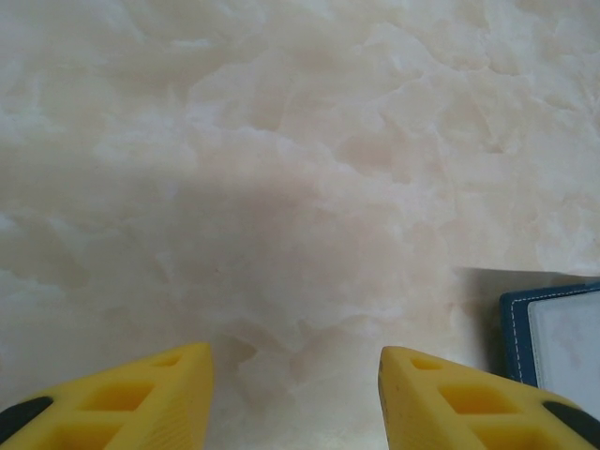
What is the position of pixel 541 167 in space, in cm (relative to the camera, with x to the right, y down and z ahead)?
(12.1, -3.0, 17.9)

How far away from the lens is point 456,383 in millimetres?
70

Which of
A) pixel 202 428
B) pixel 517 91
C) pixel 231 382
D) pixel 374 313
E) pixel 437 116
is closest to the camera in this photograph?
pixel 202 428

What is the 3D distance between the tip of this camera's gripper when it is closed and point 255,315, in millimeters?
31

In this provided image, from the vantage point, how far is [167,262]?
116 mm

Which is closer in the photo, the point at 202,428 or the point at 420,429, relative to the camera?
the point at 420,429

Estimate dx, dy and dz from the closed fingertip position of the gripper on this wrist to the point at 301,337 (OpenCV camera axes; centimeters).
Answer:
(0.2, 0.2, 3.1)

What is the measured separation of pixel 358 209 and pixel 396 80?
0.064 m

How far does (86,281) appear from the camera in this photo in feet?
0.353

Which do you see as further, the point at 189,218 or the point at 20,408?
the point at 189,218

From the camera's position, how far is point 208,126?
129 mm

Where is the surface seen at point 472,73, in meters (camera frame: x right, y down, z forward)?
(0.086, -0.075, 0.176)

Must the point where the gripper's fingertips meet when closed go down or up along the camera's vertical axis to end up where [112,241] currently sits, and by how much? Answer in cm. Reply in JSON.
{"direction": "up", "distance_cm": 3.0}

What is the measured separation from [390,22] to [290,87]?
6.4 cm

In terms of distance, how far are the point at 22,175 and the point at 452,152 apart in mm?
161

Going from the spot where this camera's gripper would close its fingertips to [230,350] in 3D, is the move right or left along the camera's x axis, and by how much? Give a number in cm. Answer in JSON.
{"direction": "left", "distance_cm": 2.1}

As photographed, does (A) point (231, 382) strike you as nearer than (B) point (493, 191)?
Yes

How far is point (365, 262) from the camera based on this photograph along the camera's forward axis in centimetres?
13.8

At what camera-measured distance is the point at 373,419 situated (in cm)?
12.7

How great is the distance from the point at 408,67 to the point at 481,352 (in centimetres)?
12.6

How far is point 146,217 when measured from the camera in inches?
4.58

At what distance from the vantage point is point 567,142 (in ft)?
0.620

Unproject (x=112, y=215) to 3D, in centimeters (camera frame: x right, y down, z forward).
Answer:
(-5.6, -0.4, 11.3)

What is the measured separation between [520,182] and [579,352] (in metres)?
0.077

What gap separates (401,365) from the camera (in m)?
0.078

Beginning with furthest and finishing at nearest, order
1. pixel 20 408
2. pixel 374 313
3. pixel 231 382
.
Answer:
1. pixel 374 313
2. pixel 231 382
3. pixel 20 408

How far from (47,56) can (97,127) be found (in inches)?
1.08
